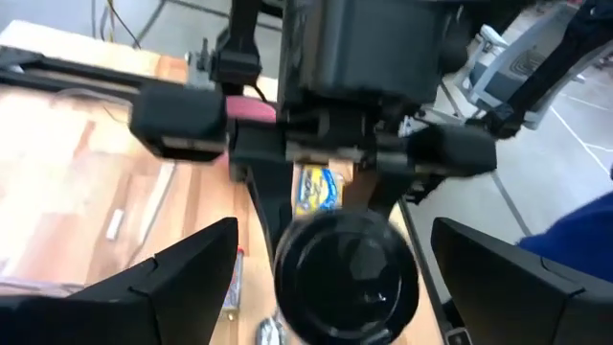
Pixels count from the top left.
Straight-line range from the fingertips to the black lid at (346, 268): 22 millimeters.
